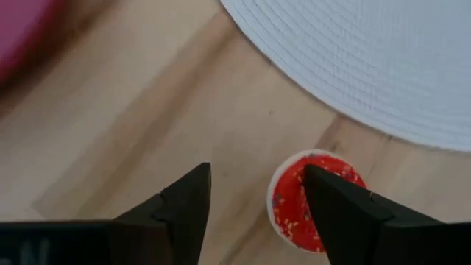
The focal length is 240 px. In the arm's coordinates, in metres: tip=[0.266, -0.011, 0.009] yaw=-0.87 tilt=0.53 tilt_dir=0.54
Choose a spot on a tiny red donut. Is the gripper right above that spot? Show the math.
Tiny red donut: pixel (291, 207)
Spot straight below the gripper: (252, 176)
Error right in the image ≈ 0.015 m
Error up in the image ≈ -0.014 m
Image right, in the arm's axes = (cos(yaw), sin(yaw)) = (cos(-0.87), sin(-0.87)) = (0.645, -0.764)
Image up, in the arm's axes = (-sin(yaw), cos(yaw)) = (0.764, 0.645)
Move = error right × image right + error up × image up = 0.015 × (0.645, -0.764) + (-0.014) × (0.764, 0.645) = (-0.001, -0.020) m
Target = tip + move = (0.266, -0.011) + (-0.001, -0.020) = (0.265, -0.031) m
Distance to move = √((-0.001)² + (-0.020)²) = 0.02002 m
Lined up (within 0.02 m)? 0.02002 ≥ 0.02, so no
